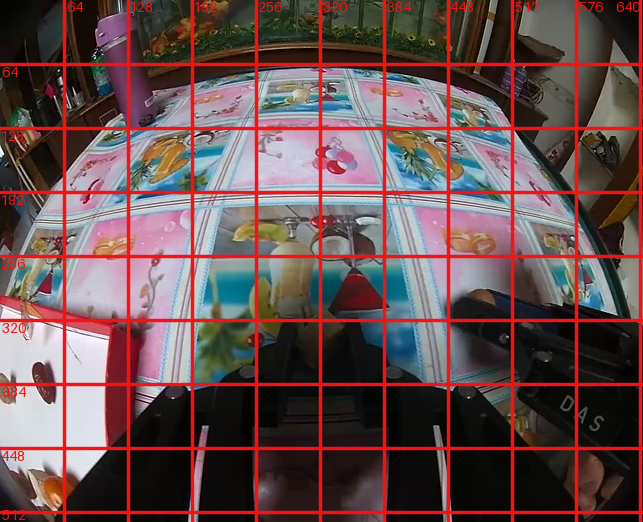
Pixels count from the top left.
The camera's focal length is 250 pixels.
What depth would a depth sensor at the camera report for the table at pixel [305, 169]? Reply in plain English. Close to 19.7 centimeters.
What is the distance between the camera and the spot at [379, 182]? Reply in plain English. About 19.2 centimeters from the camera.
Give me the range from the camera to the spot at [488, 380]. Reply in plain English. It's roughly 11.1 centimeters from the lens.
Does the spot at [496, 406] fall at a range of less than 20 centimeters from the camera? Yes
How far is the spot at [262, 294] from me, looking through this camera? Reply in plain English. Estimated at 13.8 centimeters.
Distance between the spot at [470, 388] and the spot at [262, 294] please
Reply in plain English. About 11.3 centimeters apart.
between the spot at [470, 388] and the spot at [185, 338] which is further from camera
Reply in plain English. The farther one is the spot at [185, 338].
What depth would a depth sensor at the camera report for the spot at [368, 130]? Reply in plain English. The depth is 24.2 centimeters.
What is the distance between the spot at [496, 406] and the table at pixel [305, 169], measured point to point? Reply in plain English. They're about 22.5 centimeters apart.
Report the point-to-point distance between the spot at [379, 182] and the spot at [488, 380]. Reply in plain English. That's roughly 16.9 centimeters.
